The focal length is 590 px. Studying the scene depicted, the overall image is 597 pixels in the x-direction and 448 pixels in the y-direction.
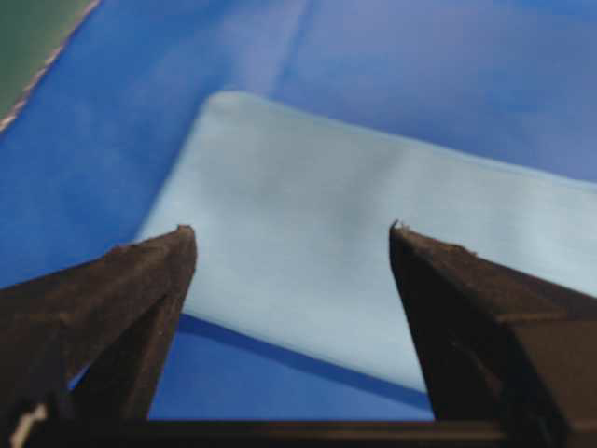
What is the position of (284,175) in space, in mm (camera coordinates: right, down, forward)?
(-2, -25, 341)

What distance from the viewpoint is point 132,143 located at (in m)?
0.358

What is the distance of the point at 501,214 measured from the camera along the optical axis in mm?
321

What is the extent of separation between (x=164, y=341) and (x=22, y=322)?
0.050 metres

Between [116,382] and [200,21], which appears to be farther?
[200,21]

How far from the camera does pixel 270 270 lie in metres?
0.308

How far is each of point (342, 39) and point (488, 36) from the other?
3.95 inches

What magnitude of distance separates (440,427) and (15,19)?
0.424 meters

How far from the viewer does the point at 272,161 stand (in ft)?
1.139

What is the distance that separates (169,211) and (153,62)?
0.124 m

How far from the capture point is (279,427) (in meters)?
0.081

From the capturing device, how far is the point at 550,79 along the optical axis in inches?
15.05

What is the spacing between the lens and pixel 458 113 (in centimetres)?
36.6

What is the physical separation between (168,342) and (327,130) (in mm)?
239

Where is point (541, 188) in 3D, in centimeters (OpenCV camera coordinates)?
(14.2, -1.8, 33.1)

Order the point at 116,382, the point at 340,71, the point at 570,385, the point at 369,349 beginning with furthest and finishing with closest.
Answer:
the point at 340,71
the point at 369,349
the point at 116,382
the point at 570,385

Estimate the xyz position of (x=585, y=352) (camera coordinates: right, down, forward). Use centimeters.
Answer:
(4.5, 2.0, 8.8)

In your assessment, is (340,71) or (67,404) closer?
(67,404)

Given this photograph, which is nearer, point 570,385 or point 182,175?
point 570,385

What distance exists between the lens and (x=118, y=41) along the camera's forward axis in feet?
1.337

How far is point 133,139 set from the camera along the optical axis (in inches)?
14.13

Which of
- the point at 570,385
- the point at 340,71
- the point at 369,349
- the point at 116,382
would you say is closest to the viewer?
the point at 570,385
